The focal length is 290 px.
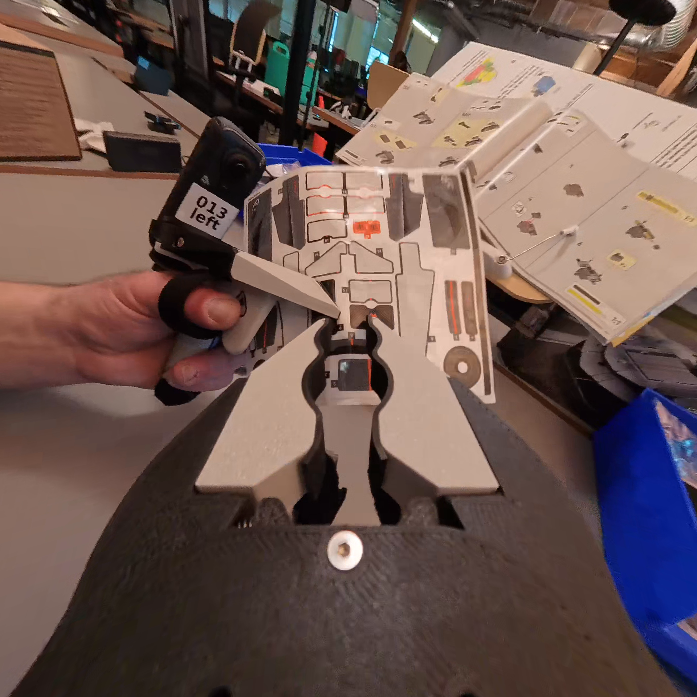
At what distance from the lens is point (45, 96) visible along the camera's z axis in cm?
45.0

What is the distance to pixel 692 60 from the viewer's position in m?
3.714

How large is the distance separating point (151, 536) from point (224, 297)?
0.445 ft

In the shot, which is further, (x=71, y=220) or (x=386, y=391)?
(x=71, y=220)

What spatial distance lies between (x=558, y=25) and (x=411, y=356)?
7.586m

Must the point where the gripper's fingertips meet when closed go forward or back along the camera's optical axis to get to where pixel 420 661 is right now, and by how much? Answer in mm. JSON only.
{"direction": "back", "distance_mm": 114}

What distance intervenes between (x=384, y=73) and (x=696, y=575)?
2.346 metres

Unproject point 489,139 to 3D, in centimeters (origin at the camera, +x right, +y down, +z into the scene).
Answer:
(18.8, -27.7, 38.8)

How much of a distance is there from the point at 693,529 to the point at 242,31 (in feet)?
11.868

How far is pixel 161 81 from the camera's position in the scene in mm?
1061

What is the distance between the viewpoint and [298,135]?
2.118m

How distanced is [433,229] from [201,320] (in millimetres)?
143

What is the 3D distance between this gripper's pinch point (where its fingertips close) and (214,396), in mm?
213

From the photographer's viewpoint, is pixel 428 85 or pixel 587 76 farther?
pixel 428 85

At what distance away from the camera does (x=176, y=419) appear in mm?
274

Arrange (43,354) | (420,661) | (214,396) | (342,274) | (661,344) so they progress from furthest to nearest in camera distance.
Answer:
(661,344) → (214,396) → (43,354) → (342,274) → (420,661)

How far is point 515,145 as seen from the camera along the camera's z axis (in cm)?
38.8

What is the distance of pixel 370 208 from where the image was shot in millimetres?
172

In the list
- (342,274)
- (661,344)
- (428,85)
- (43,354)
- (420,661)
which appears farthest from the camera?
(428,85)

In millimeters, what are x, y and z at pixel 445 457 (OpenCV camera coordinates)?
(23, 26, 69)

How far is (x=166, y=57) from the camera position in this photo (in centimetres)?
301.9

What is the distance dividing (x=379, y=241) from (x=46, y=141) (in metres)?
0.658

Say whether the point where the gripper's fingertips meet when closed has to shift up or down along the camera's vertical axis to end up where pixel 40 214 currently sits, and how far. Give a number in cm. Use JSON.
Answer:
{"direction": "up", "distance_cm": 17.2}

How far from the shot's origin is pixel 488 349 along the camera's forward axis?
0.156 metres

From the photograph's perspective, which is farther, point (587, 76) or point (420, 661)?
point (587, 76)

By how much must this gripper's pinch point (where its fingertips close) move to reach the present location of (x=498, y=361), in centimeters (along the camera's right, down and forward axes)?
(26.8, 3.7, 37.1)

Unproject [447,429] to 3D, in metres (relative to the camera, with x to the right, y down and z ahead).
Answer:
(0.026, 0.021, 0.077)
